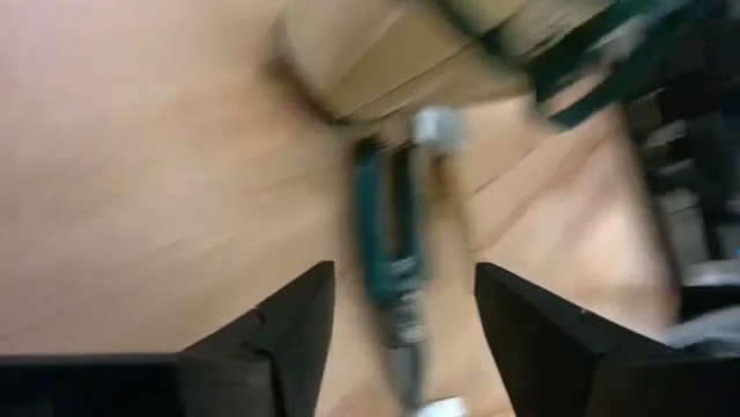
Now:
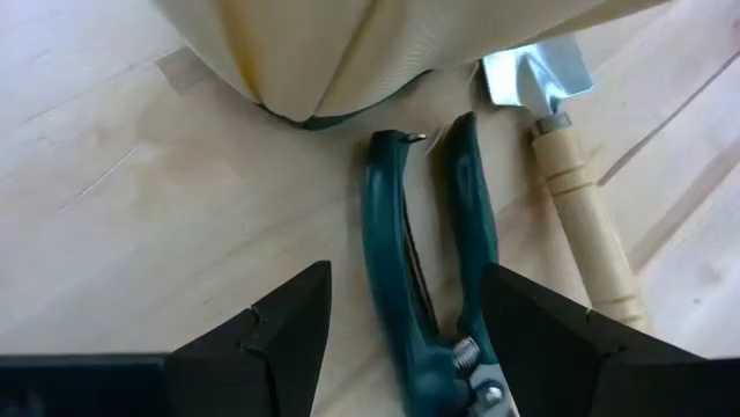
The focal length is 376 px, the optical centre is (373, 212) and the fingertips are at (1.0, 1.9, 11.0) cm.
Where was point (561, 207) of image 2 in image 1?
[453, 204]
